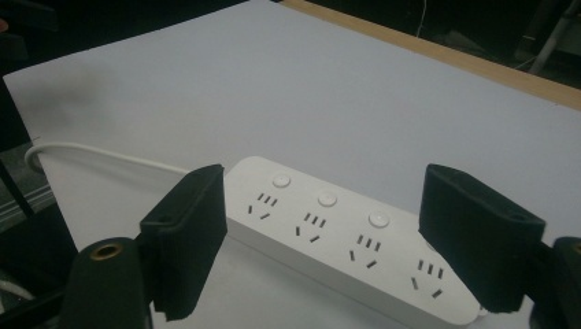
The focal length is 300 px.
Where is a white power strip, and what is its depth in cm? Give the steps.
Position in the image: (347, 239)
Opposite edges: (331, 287), (374, 200)
Size in pixels = sqrt((374 - 331)**2 + (287 - 200)**2) = 97 px
Real size ~ 7.3 cm
Depth = focal length * real size / size in pixels = 300 * 7.3 / 97 = 22.6 cm
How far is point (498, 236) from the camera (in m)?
0.070
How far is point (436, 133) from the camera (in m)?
0.334
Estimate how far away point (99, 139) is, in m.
0.343
